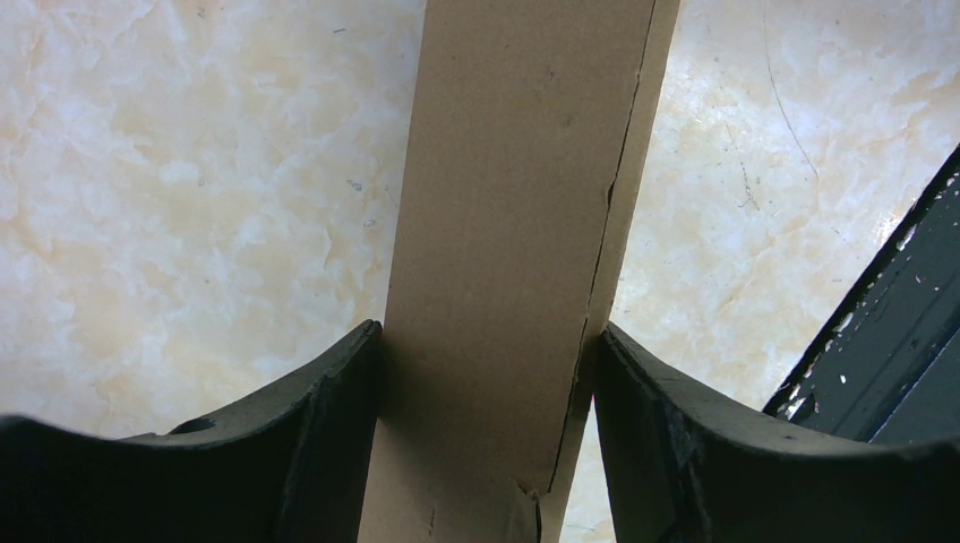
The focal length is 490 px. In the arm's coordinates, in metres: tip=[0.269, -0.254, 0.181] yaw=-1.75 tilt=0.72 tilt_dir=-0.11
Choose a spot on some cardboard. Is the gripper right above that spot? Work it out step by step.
Cardboard: pixel (541, 76)
Spot straight below the gripper: (487, 334)
Gap right in the image ≈ 0.014 m
Gap up in the image ≈ 0.065 m
Image right, in the arm's axes = (cos(yaw), sin(yaw)) = (cos(-1.75), sin(-1.75)) = (-0.178, -0.984)
Image up, in the arm's axes = (-sin(yaw), cos(yaw)) = (0.984, -0.178)
Move = gap right × image right + gap up × image up = 0.014 × (-0.178, -0.984) + 0.065 × (0.984, -0.178) = (0.061, -0.025) m
Target = tip + move = (0.269, -0.254) + (0.061, -0.025) = (0.330, -0.279) m
Length of the move = √(0.061² + (-0.025)²) = 0.066 m
Lined up (within 0.02 m)? 0.066 ≥ 0.02, so no
